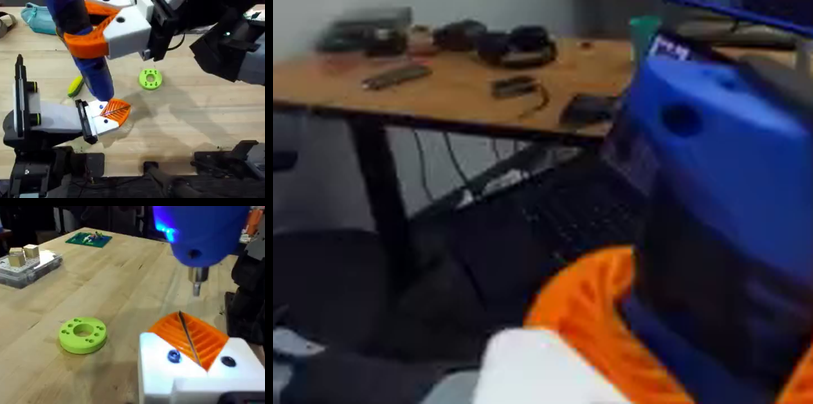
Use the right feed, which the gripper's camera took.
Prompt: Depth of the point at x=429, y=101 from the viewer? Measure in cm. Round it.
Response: I'd say 191 centimeters.

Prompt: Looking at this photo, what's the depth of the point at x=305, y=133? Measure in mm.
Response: I'd estimate 2588 millimeters.

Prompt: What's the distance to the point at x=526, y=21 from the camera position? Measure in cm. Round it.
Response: Maybe 335 centimeters.

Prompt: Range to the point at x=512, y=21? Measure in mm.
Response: Close to 3285 millimeters.

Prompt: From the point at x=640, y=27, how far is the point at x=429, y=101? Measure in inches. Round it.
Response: Around 20 inches.

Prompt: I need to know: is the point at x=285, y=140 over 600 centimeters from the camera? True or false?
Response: false

